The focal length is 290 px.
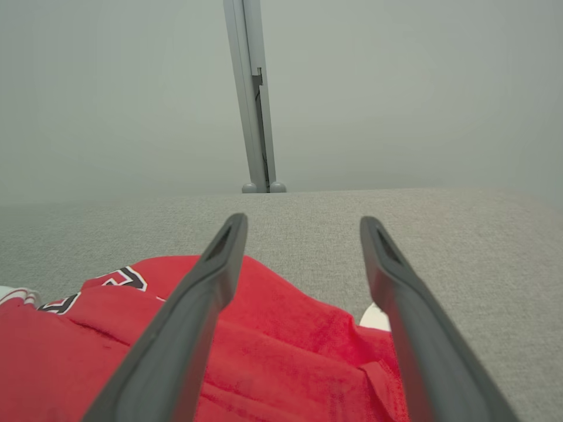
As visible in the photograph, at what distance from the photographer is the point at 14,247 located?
0.34m

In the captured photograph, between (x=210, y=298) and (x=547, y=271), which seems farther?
(x=547, y=271)

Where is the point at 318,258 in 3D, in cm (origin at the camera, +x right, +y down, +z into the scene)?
(3.4, 4.3, 26.4)

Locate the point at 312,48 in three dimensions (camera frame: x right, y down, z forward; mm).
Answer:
(60, -314, 544)

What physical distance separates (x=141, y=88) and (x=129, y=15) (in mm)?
132

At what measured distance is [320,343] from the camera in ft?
0.60

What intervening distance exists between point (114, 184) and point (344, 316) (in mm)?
740

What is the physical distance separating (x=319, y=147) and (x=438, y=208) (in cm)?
35.9

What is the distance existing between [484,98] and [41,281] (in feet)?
2.46

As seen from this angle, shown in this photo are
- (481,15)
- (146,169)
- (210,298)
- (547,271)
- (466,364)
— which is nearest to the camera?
(466,364)

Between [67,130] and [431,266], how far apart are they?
805mm

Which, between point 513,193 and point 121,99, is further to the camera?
point 121,99

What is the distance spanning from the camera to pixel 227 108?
62.6 centimetres

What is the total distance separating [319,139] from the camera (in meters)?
0.63

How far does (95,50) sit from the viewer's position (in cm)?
59.6

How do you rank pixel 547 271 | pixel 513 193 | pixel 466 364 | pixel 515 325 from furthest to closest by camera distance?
pixel 513 193, pixel 547 271, pixel 515 325, pixel 466 364

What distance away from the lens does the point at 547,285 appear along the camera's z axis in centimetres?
21.4

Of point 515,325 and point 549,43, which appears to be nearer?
point 515,325

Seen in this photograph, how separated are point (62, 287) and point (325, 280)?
0.23 meters

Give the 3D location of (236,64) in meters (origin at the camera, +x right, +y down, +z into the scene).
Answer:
(-0.089, -0.294, 0.580)

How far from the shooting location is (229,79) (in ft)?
1.95

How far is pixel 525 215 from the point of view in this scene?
30.5 cm

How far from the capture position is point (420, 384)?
0.06m
